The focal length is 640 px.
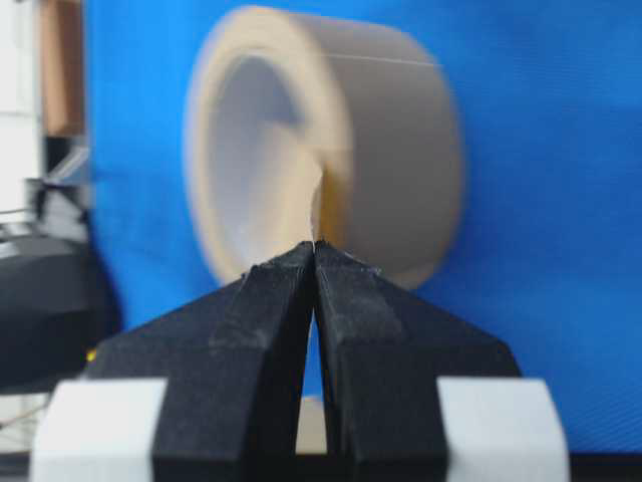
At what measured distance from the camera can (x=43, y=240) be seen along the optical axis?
55.2 cm

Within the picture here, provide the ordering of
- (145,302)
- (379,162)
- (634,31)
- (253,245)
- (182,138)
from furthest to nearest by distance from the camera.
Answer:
1. (145,302)
2. (182,138)
3. (253,245)
4. (379,162)
5. (634,31)

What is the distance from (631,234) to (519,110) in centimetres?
4.8

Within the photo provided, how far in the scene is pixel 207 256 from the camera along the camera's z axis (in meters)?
0.365

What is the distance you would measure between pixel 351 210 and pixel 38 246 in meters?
0.433

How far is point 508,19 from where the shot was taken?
0.610 feet

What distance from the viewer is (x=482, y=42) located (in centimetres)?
19.4

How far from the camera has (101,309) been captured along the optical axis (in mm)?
496

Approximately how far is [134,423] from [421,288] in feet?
0.567

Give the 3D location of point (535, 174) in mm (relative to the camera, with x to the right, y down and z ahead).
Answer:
(65, -17, 183)

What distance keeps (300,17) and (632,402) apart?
0.143 m

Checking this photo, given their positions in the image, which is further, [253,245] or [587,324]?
[253,245]

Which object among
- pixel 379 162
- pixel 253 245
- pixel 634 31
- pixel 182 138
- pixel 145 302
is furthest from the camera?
pixel 145 302

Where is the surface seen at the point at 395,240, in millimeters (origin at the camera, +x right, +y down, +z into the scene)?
(27, 2, 197)

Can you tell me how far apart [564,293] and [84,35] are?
475 mm

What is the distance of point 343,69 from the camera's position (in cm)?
18.5

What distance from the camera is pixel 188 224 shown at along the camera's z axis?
0.383m

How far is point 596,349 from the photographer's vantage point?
6.76 inches

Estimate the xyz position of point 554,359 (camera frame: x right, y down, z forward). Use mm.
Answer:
(71, 36, 183)

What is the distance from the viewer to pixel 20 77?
3205 mm

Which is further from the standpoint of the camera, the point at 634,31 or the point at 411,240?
the point at 411,240

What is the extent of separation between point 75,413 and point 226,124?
198 mm
